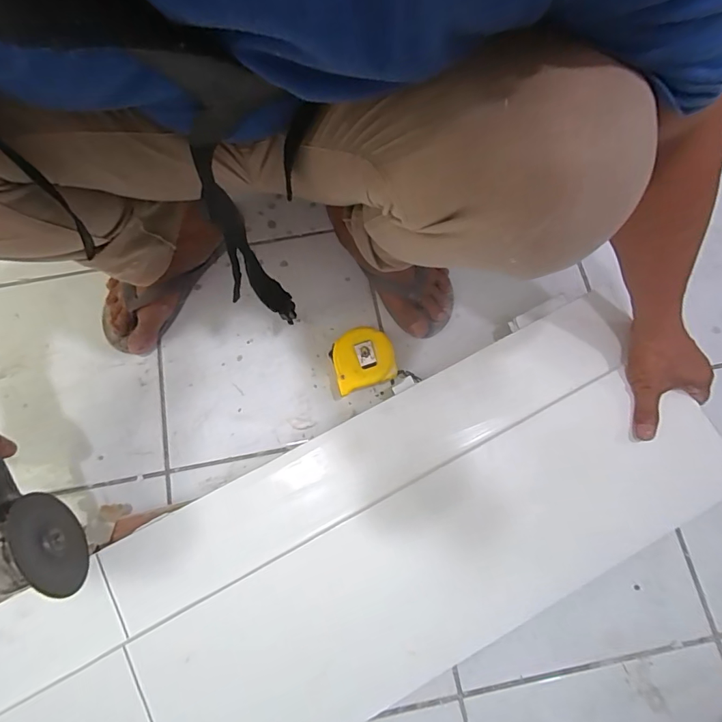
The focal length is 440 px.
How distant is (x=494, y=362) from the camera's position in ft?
1.76

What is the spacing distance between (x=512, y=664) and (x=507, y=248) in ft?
1.54

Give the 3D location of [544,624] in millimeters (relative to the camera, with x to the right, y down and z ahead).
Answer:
(208, 299, 499)

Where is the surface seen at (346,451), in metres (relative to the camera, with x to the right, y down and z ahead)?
(-0.017, 0.104, 0.507)

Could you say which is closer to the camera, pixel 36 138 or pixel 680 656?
pixel 36 138

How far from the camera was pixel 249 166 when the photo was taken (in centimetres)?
44.3

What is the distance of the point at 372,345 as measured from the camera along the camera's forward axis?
54.1 centimetres

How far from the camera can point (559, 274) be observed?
2.061 ft

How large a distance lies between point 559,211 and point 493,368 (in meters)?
0.32

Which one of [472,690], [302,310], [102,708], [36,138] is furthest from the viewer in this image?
[302,310]

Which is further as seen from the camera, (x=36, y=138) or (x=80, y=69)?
(x=36, y=138)

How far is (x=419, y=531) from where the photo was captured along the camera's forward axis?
0.48m

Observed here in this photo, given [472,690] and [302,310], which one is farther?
[302,310]

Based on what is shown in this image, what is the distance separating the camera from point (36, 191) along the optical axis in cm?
32.1

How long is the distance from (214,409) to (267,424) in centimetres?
7.2

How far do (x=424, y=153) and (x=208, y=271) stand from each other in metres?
0.44

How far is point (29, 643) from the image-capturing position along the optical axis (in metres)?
0.45

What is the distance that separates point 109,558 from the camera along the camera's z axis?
47.3cm

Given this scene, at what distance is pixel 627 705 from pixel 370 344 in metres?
0.48

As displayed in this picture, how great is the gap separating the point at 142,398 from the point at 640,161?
0.57m

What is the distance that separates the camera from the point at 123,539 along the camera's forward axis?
48.4cm

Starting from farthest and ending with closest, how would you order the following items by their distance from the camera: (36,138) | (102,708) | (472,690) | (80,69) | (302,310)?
(302,310)
(472,690)
(102,708)
(36,138)
(80,69)

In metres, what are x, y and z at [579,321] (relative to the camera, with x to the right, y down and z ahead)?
(0.270, -0.048, 0.544)
